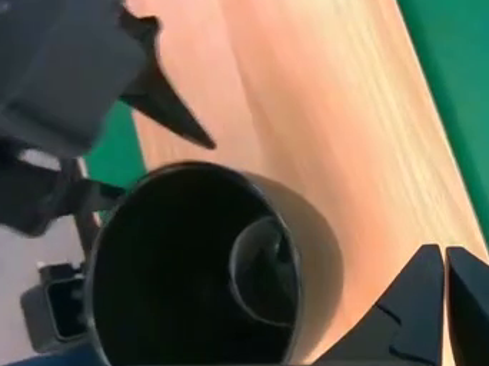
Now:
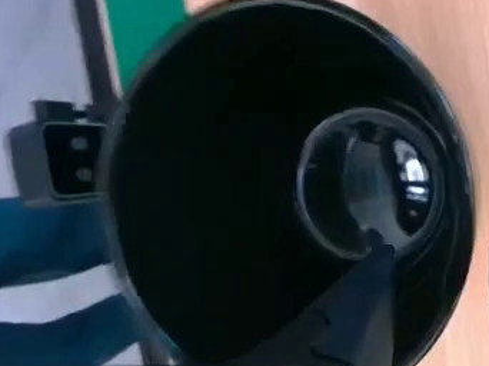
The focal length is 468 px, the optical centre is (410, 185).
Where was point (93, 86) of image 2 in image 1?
[84, 247]
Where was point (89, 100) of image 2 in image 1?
[82, 259]
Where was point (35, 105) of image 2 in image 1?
[40, 271]
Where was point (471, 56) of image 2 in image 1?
[343, 171]
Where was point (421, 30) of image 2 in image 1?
[307, 161]
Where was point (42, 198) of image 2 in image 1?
[51, 342]
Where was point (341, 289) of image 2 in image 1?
on the gripper
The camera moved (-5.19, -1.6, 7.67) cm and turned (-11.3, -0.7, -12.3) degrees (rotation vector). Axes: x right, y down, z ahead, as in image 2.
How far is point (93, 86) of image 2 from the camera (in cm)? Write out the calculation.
In image 1: (84, 247)
Lens distortion: small
With the camera's turn undone = (84, 247) rotated by (11.3, 0.7, 12.3) degrees = (94, 85)
Parallax in x = 94 - 93 = 1 px, too small to triangulate
Estimated depth ~ 29.3 cm
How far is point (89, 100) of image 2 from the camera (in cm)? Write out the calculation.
In image 1: (82, 259)
Lens distortion: small
With the camera's turn undone = (82, 259) rotated by (11.3, 0.7, 12.3) degrees = (91, 96)
Parallax in y = 96 - 100 = -4 px, too small to triangulate
Estimated depth ~ 29.1 cm
